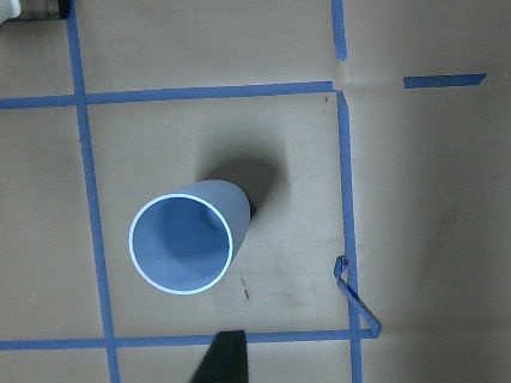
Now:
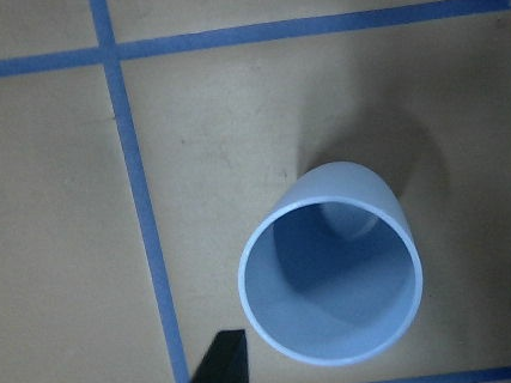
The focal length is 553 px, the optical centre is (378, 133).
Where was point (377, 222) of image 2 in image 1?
[243, 221]
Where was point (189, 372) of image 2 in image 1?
[112, 316]
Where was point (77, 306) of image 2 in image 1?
[42, 264]
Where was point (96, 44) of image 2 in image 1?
[72, 93]
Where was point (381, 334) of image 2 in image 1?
[213, 280]
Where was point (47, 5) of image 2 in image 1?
[45, 67]
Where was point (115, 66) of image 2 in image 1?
[83, 107]
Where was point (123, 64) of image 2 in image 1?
[89, 106]
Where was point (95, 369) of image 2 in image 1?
[49, 309]
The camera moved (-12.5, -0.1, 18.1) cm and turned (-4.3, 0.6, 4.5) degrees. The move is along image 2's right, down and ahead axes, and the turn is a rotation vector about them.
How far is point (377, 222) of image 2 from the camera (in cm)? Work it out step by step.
Same point in image 1: (243, 221)
Lens distortion: small
Corrected for the turn = (243, 221) rotated by (4.3, -0.6, -4.5) degrees = (244, 190)
Disparity in x = 244 − 377 = -133 px
Pixels from centre = 244 − 378 = -134 px
Depth = (focal length × move right − pixels from centre × move ahead) / disparity = (553 × (-12.5) − (-134) × 18.1) / (-133) = (-6912.5 − (-2425.4)) / (-133) = -4487.1 / (-133) = 33.7 cm
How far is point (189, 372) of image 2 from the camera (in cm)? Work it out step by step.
Same point in image 1: (112, 316)
Lens distortion: small
Corrected for the turn = (112, 316) rotated by (4.3, -0.6, -4.5) degrees = (124, 292)
Disparity in y = 292 − 372 = -80 px
Pixels from centre = 292 − 133 = 159 px
Depth = (focal length × move down − pixels from centre × move ahead) / disparity = (553 × (-0.1) − 159 × 18.1) / (-80) = (-55.3 − 2877.9) / (-80) = -2933.2 / (-80) = 36.7 cm
